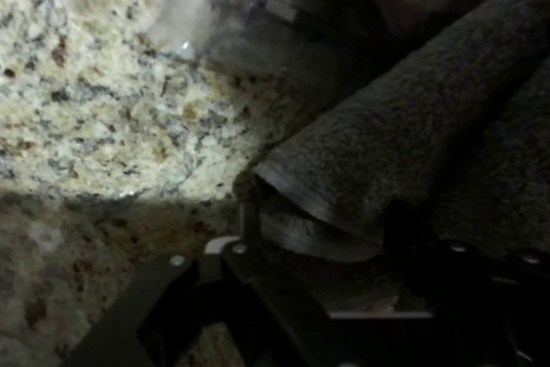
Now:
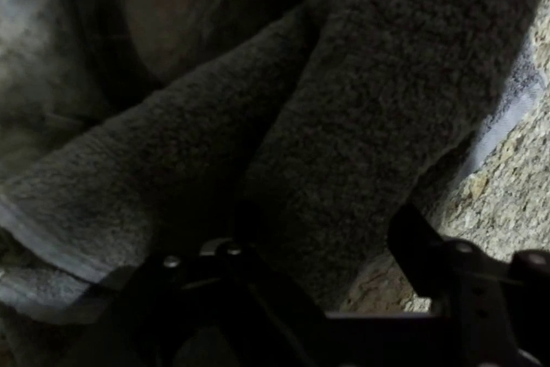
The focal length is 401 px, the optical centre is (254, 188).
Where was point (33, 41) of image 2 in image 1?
out of view
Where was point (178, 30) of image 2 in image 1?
out of view
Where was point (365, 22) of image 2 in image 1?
out of view
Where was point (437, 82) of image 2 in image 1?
out of view
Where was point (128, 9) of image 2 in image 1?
out of view
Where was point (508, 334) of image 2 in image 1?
on the gripper
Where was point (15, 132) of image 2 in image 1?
[232, 19]
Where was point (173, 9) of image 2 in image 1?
out of view
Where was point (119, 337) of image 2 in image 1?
on the gripper
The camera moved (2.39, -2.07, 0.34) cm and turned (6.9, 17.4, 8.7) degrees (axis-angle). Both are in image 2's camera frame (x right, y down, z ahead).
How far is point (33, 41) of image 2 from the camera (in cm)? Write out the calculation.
Same point in image 1: out of view, so can't triangulate
Depth ~ 14.3 cm
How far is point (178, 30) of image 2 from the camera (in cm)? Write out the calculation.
Same point in image 1: out of view, so can't triangulate
Depth ~ 16.8 cm
